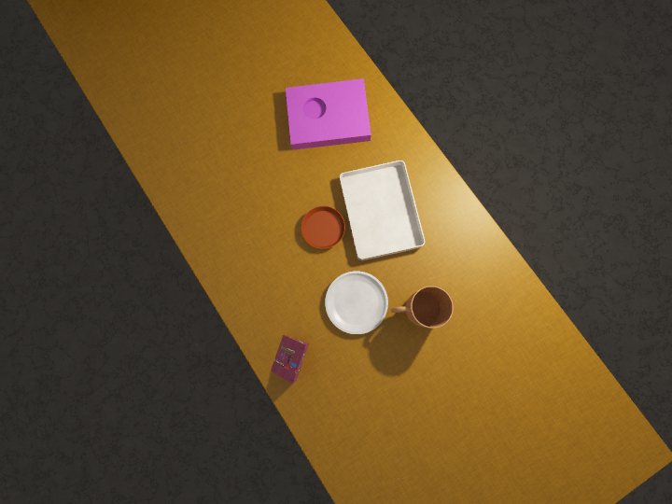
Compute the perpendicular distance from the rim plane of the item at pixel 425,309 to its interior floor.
103 mm
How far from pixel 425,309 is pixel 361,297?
141 mm
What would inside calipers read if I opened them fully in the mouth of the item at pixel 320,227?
96 mm
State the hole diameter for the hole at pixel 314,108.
54 mm
